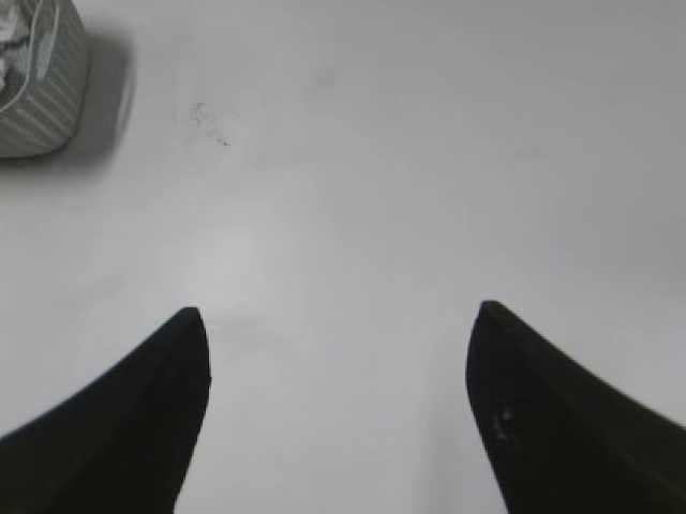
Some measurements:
In this photo, of point (516, 284) and point (152, 475), the one closer to the camera is point (152, 475).
Of point (582, 457) and point (217, 485), the one nearer the lens is point (582, 457).
The depth of point (326, 122) is 0.45m.
The straight-line distance between point (326, 122) and point (582, 457) is 0.40m.
Relative to the camera, point (233, 191) sits at a depth of 0.43m.
From where the picture was taken, point (654, 235) is about 0.41m away.
